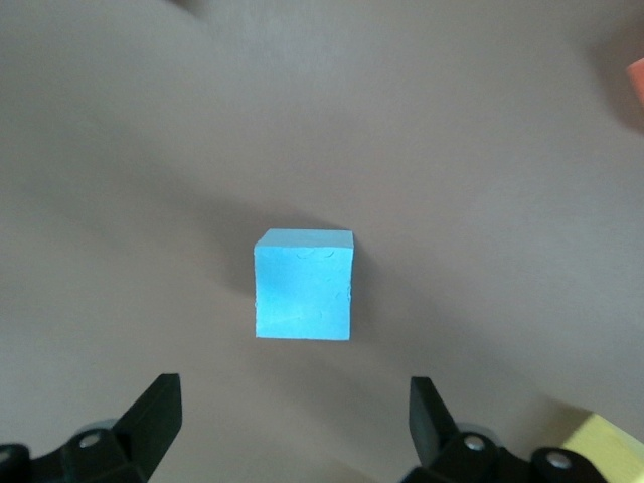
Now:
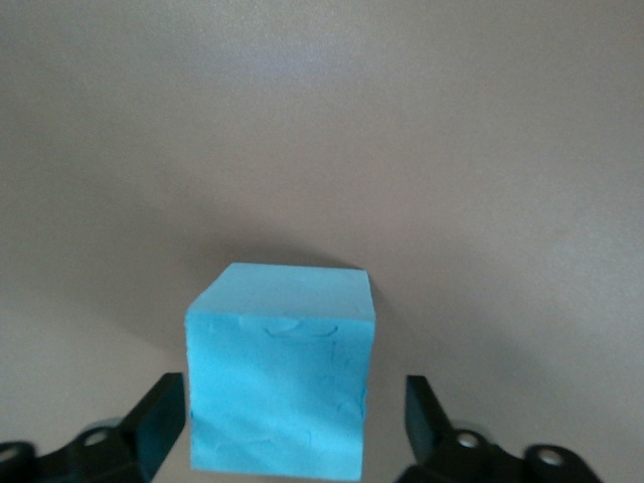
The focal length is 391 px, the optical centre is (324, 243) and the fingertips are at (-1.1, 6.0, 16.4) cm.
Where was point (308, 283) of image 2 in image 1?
[317, 236]
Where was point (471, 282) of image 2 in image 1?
[417, 236]
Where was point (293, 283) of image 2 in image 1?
[308, 236]
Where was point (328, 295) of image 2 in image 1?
[328, 240]
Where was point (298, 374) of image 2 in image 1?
[314, 278]
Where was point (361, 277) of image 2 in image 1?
[348, 233]
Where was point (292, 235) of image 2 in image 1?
[305, 210]
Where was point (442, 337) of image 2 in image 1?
[400, 272]
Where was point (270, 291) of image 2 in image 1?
[296, 239]
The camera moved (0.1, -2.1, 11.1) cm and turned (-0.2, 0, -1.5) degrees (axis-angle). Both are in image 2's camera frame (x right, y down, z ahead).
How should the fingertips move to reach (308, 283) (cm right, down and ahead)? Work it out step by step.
In image 1: (317, 236)
Lens distortion: small
With the camera's turn undone = (317, 236) rotated by (0.2, 0, 1.5) degrees = (317, 234)
Shift in y = 234 − 283 = -49 px
Pixels from centre = 234 − 243 = -9 px
Depth = (focal length × move down − pixels from centre × move ahead) ÷ shift = (391 × (-2.1) − (-9) × 11.1) ÷ (-49) = (-821.1 − (-99.9)) ÷ (-49) = -721.2 ÷ (-49) = 14.7 cm
Right of the camera = (x − centre x) × depth ÷ focal length = (308 − 324) × 14.7 ÷ 391 = -0.6 cm
Down from the camera = (y − centre y) × depth ÷ focal length = (283 − 243) × 14.7 ÷ 391 = 1.5 cm
From the fingertips = (right, down, depth) − fingertips = (-0.6, 1.5, 14.7) − (-1.1, 6.0, 16.4) = (0.5, -4.5, -1.7) cm
Between the fingers? no
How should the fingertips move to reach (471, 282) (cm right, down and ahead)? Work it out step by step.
In image 1: (417, 236)
Lens distortion: small
With the camera's turn undone = (417, 236) rotated by (0.2, 0, 1.5) degrees = (417, 237)
Shift in x = 417 − 471 = -54 px
Pixels from centre = 417 − 324 = 93 px
Depth = (focal length × move right − pixels from centre × move ahead) ÷ shift = (391 × 0.1 − 93 × 11.1) ÷ (-54) = (39.1 − 1032.3) ÷ (-54) = -993.2 ÷ (-54) = 18.4 cm
Right of the camera = (x − centre x) × depth ÷ focal length = (471 − 324) × 18.4 ÷ 391 = 6.9 cm
Down from the camera = (y − centre y) × depth ÷ focal length = (282 − 243) × 18.4 ÷ 391 = 1.8 cm
From the fingertips = (right, down, depth) − fingertips = (6.9, 1.8, 18.4) − (-1.1, 6.0, 16.4) = (8.0, -4.2, 2.0) cm
Between the fingers? no
